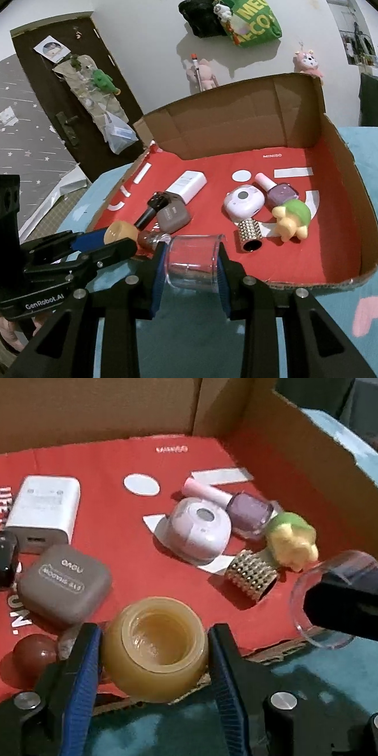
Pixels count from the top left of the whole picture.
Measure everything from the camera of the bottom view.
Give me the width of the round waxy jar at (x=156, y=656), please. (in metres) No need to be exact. Roughly 0.03 meters
